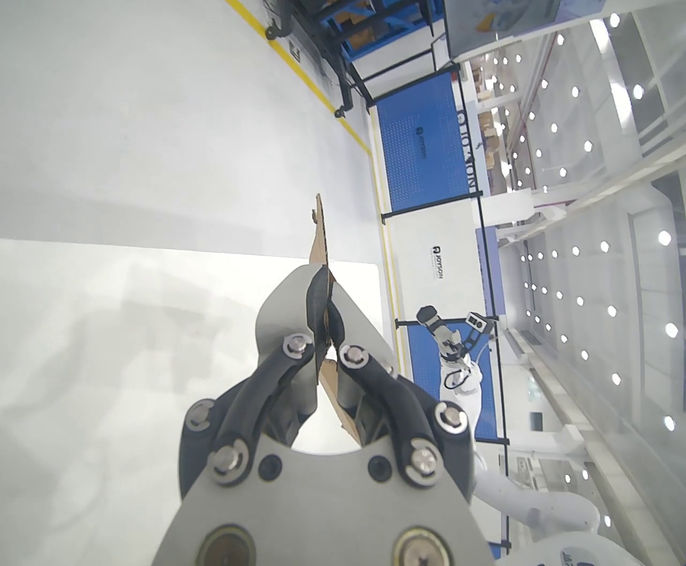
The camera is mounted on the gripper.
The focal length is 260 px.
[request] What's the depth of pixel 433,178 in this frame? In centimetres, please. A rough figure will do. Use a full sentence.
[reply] The distance between the lens and pixel 433,178 is 313 cm.
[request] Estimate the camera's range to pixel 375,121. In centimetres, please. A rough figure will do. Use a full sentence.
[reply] From the viewpoint of this photo, pixel 375,121 is 341 cm away.
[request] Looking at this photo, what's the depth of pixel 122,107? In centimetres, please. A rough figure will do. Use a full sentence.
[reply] The camera is separated from pixel 122,107 by 78 cm.
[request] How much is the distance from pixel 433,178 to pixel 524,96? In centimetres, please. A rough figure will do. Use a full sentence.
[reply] Measured point to point, pixel 433,178 and pixel 524,96 are 290 cm apart.
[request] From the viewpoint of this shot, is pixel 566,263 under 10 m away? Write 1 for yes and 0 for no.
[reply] 1
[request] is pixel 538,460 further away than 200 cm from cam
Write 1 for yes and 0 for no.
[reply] 1
